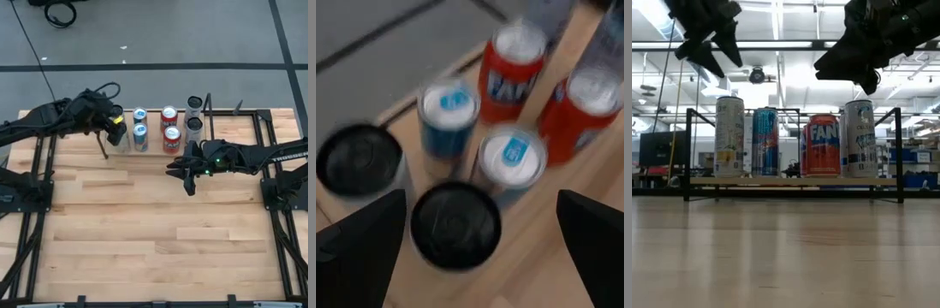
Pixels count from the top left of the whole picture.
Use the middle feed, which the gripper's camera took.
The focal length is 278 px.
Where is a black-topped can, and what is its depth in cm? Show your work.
Location: (453, 224)
Opposite edges: (424, 194), (487, 258)
Span in pixels = sqrt((487 - 424)^2 + (258 - 194)^2) = 90 px
True span ≈ 5.3 cm
Distance = focal length * true span / span in pixels = 278 * 5.3 / 90 = 16.4 cm
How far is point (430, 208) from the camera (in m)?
0.165
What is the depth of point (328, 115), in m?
1.322
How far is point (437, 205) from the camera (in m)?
0.166
